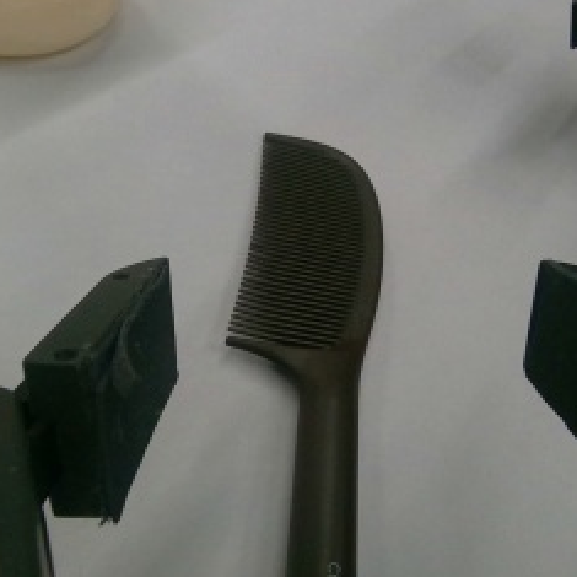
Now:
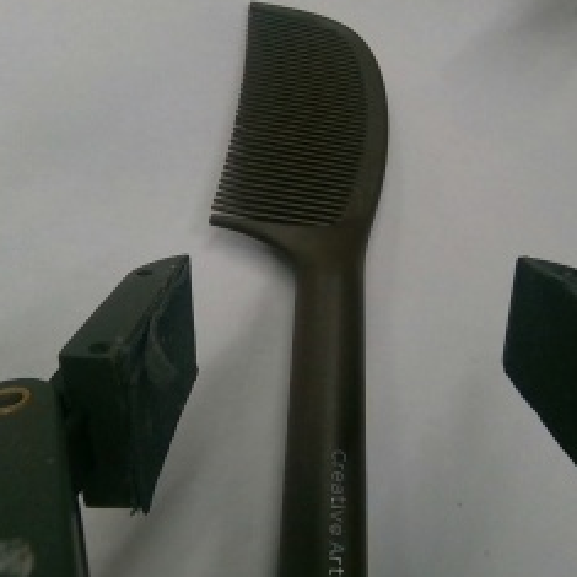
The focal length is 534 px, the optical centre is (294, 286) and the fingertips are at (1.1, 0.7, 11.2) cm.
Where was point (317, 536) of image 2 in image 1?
out of view
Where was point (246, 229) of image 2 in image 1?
[258, 350]
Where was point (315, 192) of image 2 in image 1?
[317, 315]
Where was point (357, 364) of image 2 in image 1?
[351, 481]
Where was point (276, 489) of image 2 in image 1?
out of view
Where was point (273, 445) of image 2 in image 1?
[274, 549]
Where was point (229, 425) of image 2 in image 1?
[235, 530]
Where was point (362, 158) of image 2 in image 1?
[359, 282]
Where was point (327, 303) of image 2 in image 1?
[327, 424]
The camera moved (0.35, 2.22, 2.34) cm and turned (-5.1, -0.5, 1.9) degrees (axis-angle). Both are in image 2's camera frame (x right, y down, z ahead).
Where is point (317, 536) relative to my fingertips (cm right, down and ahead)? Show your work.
Match in image 1: out of view, so can't triangulate
Estimated depth ≈ 10.8 cm
Right of the camera = (x - centre x) × depth / focal length = (317 - 294) × 10.8 / 534 = 0.5 cm
Down from the camera = (y - centre y) × depth / focal length = (536 - 286) × 10.8 / 534 = 5.1 cm
Offset = (right, down, depth) - fingertips = (0.5, 5.1, 10.8) - (1.1, 0.7, 11.2) = (-0.6, 4.4, -0.4) cm
Between the fingers? no
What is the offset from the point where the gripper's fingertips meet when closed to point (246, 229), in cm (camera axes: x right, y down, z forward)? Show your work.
Match in image 1: (258, 350)
Lens distortion: small
With the camera's turn undone = (258, 350) rotated by (5.1, 0.5, -1.9) degrees = (264, 303)
Parallax in y = 303 - 229 = 74 px
Pixels from centre = 303 - 286 = 17 px
Depth = (focal length × move down - pixels from centre × move ahead) / parallax = (534 × 2.22 - 17 × 2.34) / 74 = (1185.48 - 39.78) / 74 = 1145.7 / 74 = 15.5 cm
Right of the camera = (x - centre x) × depth / focal length = (246 - 294) × 15.5 / 534 = -1.4 cm
Down from the camera = (y - centre y) × depth / focal length = (229 - 286) × 15.5 / 534 = -1.7 cm
Offset = (right, down, depth) - fingertips = (-1.4, -1.7, 15.5) - (1.1, 0.7, 11.2) = (-2.5, -2.4, 4.3) cm
Between the fingers? no
